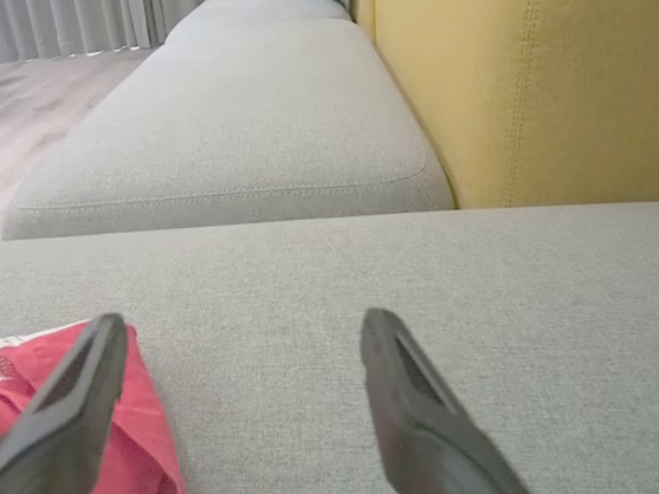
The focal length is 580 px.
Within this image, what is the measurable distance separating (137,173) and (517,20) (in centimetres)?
43.4

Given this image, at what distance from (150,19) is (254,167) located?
11.055 feet

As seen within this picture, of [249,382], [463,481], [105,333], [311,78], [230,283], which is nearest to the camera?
[463,481]

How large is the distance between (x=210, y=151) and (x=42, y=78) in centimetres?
287.0

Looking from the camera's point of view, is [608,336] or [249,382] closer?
[249,382]

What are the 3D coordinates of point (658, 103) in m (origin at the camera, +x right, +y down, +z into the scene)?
(0.291, -0.128, 0.577)

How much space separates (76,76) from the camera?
3041mm

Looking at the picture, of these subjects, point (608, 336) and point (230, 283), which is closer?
point (608, 336)

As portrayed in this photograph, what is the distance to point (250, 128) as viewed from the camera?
2.512ft

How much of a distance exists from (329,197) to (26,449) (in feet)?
1.99

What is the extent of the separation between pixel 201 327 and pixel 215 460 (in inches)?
4.10

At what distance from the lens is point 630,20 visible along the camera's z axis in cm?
54.5

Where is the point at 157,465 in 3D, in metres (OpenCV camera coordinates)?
(-0.064, 0.082, 0.208)

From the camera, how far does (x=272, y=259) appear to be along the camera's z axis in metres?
0.43

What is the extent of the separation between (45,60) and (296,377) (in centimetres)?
387.7

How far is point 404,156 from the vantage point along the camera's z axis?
72.4cm

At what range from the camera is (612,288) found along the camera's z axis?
1.258 feet

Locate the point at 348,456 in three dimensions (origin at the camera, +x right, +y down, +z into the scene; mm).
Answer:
(8, 96, 266)

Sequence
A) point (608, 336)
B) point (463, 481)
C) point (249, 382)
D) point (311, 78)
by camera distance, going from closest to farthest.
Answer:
point (463, 481) < point (249, 382) < point (608, 336) < point (311, 78)

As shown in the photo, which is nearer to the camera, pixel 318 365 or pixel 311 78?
pixel 318 365

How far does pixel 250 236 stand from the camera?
0.48 metres

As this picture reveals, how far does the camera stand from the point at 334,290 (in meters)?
0.38

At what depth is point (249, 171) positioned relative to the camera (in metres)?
0.69
